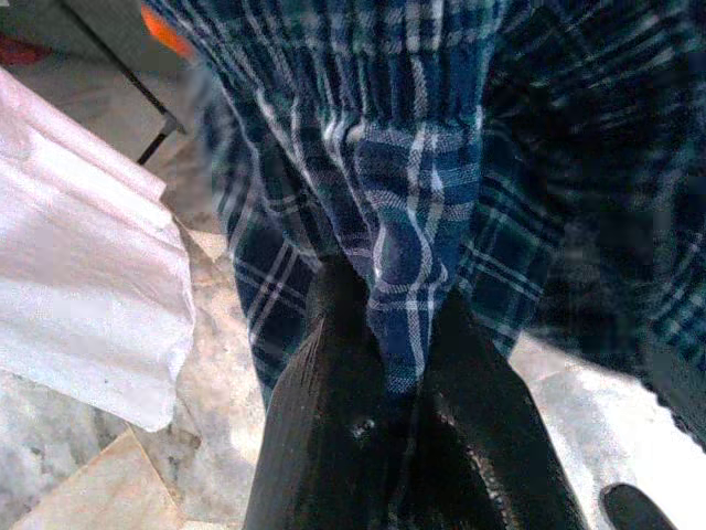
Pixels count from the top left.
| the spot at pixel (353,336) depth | 0.062 metres |
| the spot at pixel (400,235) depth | 0.061 metres |
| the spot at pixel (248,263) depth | 0.121 metres |
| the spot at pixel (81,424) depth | 0.842 metres |
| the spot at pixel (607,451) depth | 0.668 metres |
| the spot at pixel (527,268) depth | 0.119 metres |
